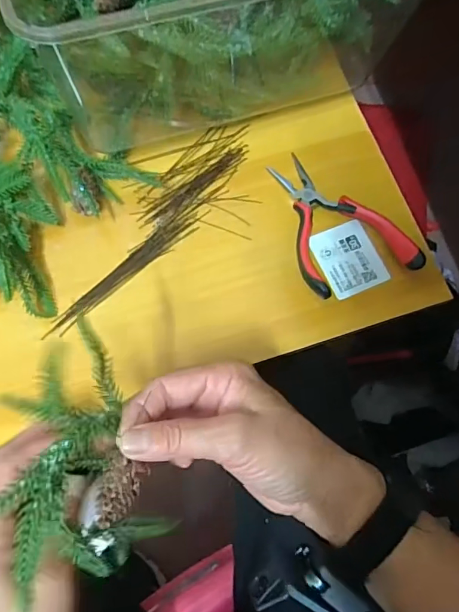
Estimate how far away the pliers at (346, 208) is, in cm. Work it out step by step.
Edge pixels: (281, 174), (321, 297)
True size across the line of sight ~ 10.7 cm
Apparent size = sqrt((321 - 281)**2 + (297 - 174)**2) = 129 px
Focal length ~ 460 px
Depth = focal length * true size / apparent size = 460 * 10.7 / 129 = 38.2 cm
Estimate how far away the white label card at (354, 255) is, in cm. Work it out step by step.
Edge pixels: (331, 228), (365, 290)
True size across the line of sight ~ 5.9 cm
Apparent size = sqrt((365 - 331)**2 + (290 - 228)**2) = 71 px
Depth = focal length * true size / apparent size = 460 * 5.9 / 71 = 38.2 cm
